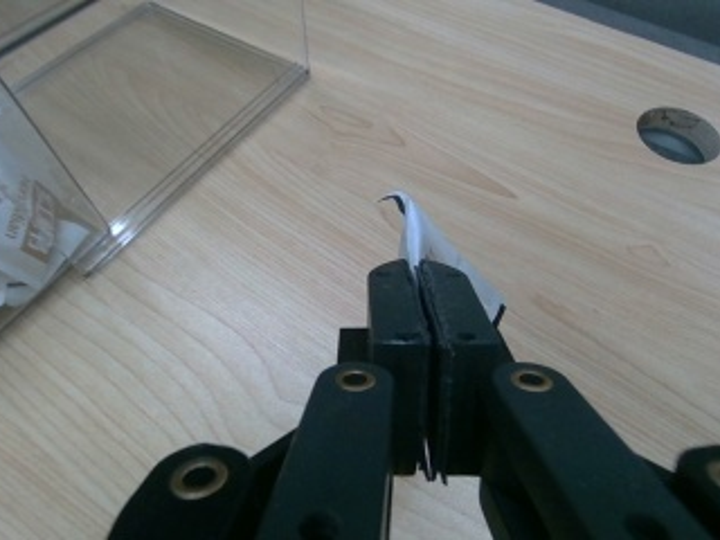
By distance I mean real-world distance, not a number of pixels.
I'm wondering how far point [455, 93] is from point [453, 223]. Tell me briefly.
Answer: Estimated: 10.5 cm.
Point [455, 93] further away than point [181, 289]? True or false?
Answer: True.
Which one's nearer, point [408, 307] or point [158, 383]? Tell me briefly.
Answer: point [408, 307]
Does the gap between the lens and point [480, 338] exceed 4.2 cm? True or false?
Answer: True.
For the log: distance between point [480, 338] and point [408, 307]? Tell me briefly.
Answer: I'd say 1.7 cm.
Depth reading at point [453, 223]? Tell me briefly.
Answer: I'd estimate 26.0 cm.
